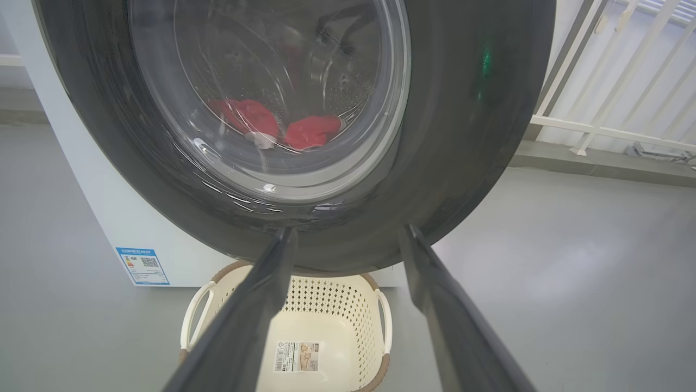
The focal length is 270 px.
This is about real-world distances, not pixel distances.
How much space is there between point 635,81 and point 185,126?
1859 millimetres

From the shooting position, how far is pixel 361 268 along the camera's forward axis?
320mm

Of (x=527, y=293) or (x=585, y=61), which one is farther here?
(x=585, y=61)

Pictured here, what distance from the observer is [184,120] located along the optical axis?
1.211 ft

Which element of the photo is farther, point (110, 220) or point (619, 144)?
point (619, 144)

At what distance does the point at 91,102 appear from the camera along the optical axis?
300 mm

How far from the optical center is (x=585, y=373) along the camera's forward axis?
54.9 centimetres

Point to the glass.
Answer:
[310,130]

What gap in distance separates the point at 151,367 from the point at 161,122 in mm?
438

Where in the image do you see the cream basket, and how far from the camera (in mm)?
[326, 305], 560 mm

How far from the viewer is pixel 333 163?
43.2 centimetres

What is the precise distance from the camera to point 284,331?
21.00 inches

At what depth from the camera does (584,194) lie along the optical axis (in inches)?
46.26

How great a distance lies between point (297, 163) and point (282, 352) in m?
0.358

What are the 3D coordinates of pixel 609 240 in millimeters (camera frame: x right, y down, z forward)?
(958, 175, 927)

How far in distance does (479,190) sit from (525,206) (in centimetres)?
99.7

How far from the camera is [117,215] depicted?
0.445m

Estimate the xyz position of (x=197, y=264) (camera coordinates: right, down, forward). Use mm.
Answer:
(-301, 148, 535)

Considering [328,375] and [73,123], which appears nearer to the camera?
[73,123]
